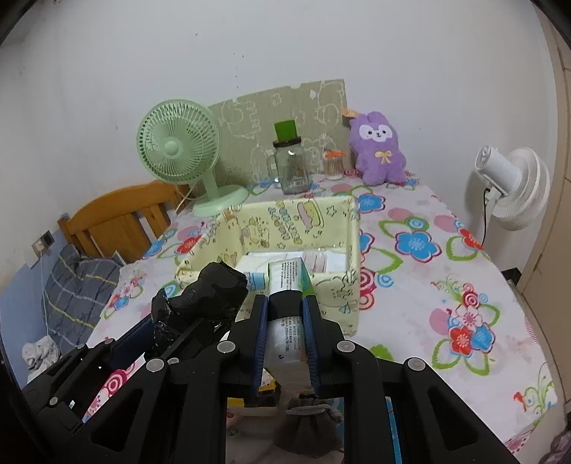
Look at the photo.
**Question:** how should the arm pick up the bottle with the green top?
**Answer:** Grip it gently around the body and keep it upright in case there's liquid inside.

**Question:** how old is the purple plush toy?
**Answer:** can't tell from the photo

**Question:** What depth would a depth sensor at the camera report for the point @ (288,283)?
**Answer:** 5.1 in.

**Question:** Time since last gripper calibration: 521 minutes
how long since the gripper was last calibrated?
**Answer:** 521 minutes

**Question:** Which is the closer of the two, point (391,180) or point (302,211)?
**Answer:** Point (302,211).

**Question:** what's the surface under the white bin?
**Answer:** table with a floral cover

**Question:** Let me know whether point (128,99) is farther from the camera than 54 in. Answer yes or no.
**Answer:** No.

**Question:** Is it the point @ (308,426) or the flowered tablecloth @ (455,287) that's farther from the camera?
**Answer:** The flowered tablecloth.

